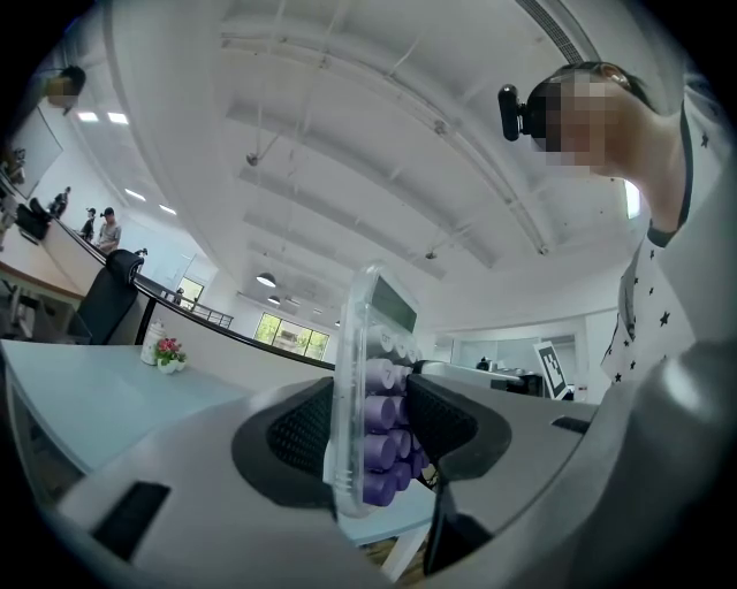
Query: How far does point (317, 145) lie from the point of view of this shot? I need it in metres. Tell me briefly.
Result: Relative to the camera, point (317, 145) sits at a depth of 1.960 m.
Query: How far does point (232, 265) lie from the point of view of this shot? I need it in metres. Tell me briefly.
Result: Relative to the camera, point (232, 265) sits at a depth of 4.427 m.
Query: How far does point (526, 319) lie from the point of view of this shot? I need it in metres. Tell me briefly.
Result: Relative to the camera, point (526, 319) sits at a depth of 2.381 m.
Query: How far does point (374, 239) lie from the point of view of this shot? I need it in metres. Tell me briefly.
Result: Relative to the camera, point (374, 239) sits at a depth of 3.708 m.
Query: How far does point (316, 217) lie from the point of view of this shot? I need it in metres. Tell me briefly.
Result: Relative to the camera, point (316, 217) sits at a depth of 3.633 m.
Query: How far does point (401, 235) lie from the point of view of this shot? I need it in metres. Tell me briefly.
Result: Relative to the camera, point (401, 235) sits at a depth of 3.549 m.
